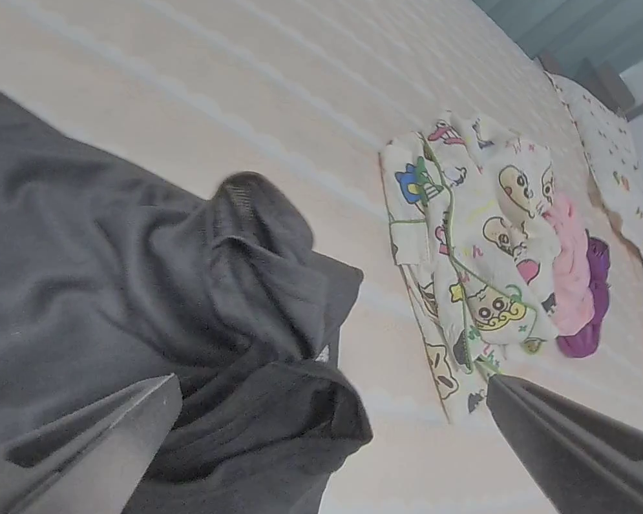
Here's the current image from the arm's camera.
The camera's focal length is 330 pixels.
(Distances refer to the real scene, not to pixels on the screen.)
I want to know how far the point at (182, 471) is from the point at (608, 82).
191 cm
How far are the point at (85, 45) and the point at (121, 122) from each other?
8 cm
Depth of the point at (85, 45) from the viewer?
18 cm
What distance separates the point at (457, 406) from the camera?
25 cm
